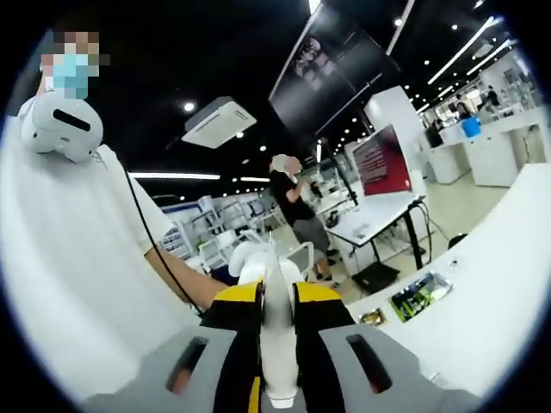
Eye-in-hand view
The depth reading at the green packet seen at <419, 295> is 0.29m.
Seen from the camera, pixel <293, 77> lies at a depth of 0.62m.
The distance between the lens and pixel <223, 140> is 2.95m.
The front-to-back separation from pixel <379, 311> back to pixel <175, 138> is 2.28m.
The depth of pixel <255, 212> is 6.02m.
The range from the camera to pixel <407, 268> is 1.34m.
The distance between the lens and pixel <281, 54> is 1.79m.
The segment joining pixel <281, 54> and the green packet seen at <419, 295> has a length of 2.64m.
